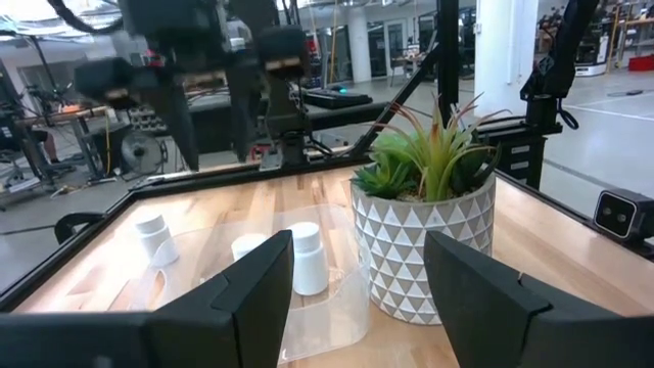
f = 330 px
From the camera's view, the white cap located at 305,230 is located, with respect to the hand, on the left.
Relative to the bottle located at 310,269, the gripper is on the right.
